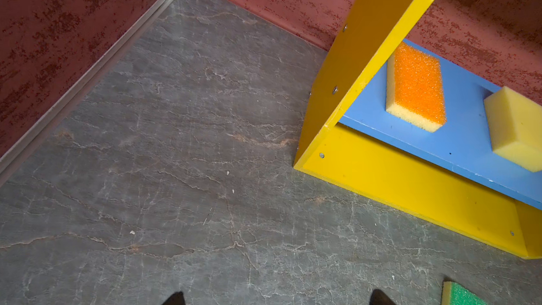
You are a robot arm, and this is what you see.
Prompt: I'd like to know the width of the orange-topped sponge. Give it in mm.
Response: 75

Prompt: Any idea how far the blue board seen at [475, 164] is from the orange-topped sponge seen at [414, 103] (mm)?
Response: 115

